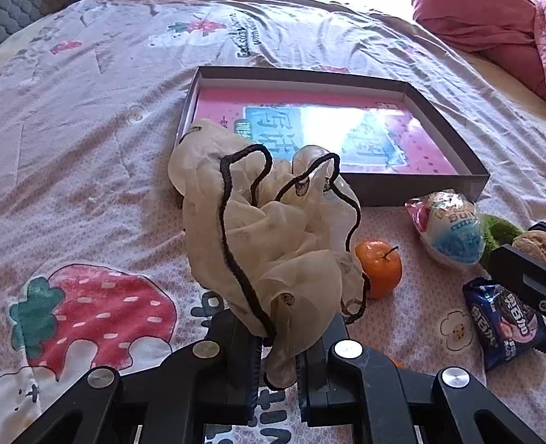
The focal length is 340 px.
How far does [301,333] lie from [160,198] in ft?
0.734

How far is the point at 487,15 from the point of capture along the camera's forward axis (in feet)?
2.234

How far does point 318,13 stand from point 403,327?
0.788 meters

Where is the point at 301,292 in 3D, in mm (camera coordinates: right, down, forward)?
(7, 16, 79)

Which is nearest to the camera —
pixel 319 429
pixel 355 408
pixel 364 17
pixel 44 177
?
pixel 355 408

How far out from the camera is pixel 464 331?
0.211 metres

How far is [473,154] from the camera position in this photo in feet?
1.046

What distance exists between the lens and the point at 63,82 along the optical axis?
0.402m

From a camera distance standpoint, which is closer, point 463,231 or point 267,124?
point 463,231

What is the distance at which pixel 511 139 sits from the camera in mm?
426

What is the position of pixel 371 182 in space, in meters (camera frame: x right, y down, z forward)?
(0.083, -0.032, 0.280)

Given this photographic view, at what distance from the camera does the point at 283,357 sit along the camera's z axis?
0.085 m

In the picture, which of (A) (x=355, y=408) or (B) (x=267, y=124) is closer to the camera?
(A) (x=355, y=408)

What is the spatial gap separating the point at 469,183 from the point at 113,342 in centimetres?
32.6

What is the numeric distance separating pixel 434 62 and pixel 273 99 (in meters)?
0.434

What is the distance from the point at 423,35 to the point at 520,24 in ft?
1.108

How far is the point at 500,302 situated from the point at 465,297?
1.11 inches

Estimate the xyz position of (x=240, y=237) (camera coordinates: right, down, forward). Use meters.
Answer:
(-0.008, 0.004, 0.081)

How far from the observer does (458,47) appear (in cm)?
76.6

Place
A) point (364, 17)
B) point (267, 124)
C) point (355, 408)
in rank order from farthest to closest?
1. point (364, 17)
2. point (267, 124)
3. point (355, 408)

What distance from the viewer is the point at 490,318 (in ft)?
0.650

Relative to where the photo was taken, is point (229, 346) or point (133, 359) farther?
point (133, 359)

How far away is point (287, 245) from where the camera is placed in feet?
0.292
